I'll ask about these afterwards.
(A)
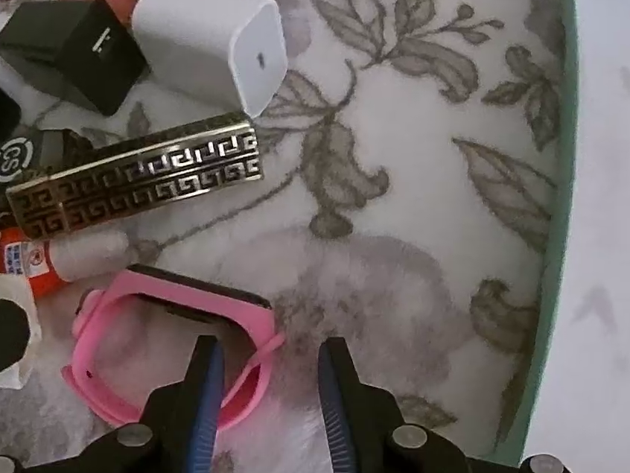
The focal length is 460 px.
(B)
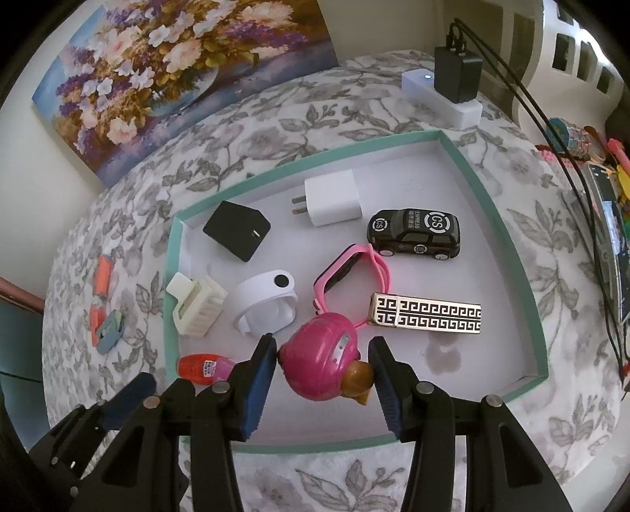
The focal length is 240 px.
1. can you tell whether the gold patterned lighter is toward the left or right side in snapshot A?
left
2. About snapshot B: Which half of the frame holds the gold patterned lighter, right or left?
right
